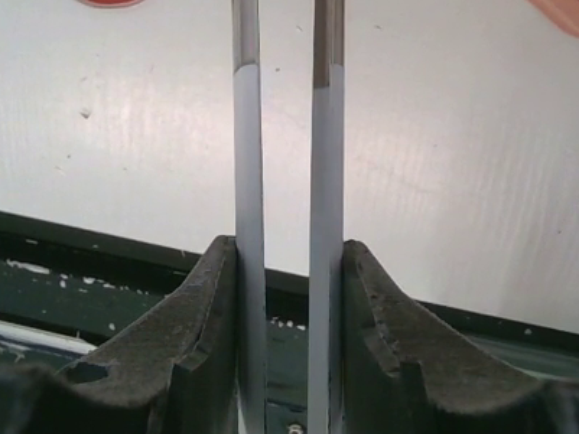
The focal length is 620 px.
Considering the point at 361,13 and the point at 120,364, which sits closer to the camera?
the point at 120,364

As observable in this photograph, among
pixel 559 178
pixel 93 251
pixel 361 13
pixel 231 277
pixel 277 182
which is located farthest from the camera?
pixel 93 251

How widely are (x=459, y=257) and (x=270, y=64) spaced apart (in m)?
0.14

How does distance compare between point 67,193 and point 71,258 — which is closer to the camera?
point 67,193

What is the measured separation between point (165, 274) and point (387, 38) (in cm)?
18.3

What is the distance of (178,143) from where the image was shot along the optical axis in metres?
0.32

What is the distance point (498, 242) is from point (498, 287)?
0.03 metres

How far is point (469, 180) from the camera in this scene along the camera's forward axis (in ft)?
0.97

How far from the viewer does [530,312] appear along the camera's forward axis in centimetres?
32.6

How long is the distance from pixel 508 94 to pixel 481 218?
64mm

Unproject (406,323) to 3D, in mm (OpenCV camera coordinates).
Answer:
(17, 16, 94)

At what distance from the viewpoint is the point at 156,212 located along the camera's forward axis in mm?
339

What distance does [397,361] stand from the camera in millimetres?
80

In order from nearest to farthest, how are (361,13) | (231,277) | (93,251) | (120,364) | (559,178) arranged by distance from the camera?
(120,364) → (231,277) → (361,13) → (559,178) → (93,251)

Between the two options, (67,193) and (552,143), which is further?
(67,193)

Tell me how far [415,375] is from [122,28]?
0.26 m

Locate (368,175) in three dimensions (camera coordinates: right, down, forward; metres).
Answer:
(0.039, -0.021, 0.305)

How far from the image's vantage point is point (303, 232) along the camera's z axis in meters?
0.33

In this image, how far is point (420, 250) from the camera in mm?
320

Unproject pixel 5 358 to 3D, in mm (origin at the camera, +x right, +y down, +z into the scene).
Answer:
(-180, 89, 402)

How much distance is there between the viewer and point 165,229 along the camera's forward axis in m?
0.34

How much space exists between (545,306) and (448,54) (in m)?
0.14

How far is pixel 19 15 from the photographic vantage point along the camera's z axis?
0.978 feet
